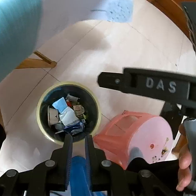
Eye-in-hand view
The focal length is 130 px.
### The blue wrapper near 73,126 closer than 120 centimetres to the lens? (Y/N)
Y

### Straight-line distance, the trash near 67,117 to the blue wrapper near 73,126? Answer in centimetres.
5.7 centimetres

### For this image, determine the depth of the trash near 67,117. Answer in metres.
0.612 metres

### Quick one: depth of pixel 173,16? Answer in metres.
1.418 metres

